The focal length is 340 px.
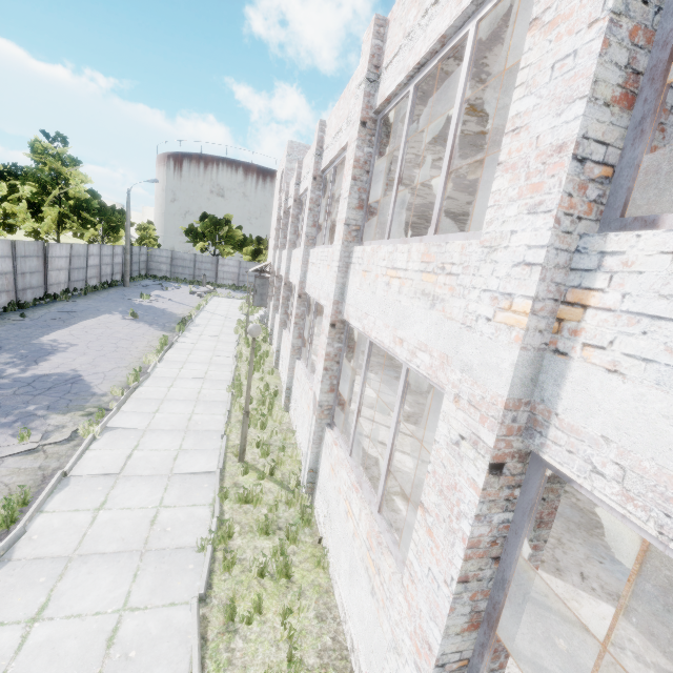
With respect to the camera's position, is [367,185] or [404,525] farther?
[367,185]

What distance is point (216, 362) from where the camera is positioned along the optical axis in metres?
15.2

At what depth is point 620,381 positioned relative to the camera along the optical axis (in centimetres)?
163

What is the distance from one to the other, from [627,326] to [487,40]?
4.26 metres

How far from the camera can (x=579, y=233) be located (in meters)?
1.90

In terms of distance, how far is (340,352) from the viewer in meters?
6.57

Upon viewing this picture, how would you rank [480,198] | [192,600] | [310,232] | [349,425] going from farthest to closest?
[480,198], [310,232], [349,425], [192,600]

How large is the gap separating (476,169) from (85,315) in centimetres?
2159

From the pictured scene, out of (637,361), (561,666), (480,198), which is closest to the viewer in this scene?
(637,361)

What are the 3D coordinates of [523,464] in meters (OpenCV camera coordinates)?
(1.23, 0.84, 2.22)

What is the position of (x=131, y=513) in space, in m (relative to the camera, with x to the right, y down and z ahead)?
(-3.81, 3.30, 6.26)

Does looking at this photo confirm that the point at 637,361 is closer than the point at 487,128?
Yes

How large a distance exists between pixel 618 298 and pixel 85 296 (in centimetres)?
3139

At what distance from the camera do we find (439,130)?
6.66m

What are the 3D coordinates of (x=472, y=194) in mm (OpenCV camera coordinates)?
(4382, -4585, 10828)

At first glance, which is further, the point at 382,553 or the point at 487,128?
the point at 487,128

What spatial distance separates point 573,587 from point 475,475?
4236 mm

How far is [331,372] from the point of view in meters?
6.62

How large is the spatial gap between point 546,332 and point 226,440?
8.77m

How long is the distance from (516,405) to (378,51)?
241 inches

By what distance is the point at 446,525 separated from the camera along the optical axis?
249cm

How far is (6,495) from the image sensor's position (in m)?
6.23

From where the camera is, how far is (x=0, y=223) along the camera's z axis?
72.2 feet
